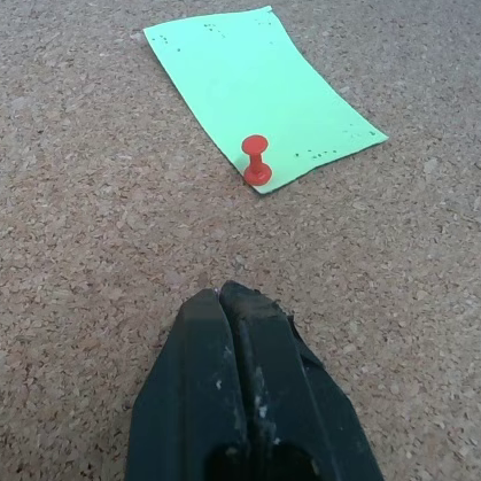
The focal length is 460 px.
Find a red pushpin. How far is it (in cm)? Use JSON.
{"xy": [257, 175], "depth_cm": 12.5}
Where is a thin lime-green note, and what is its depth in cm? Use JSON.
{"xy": [245, 80], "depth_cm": 15.4}
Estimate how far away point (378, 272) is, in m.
0.115
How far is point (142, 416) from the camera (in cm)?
6.4
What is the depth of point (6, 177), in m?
0.121
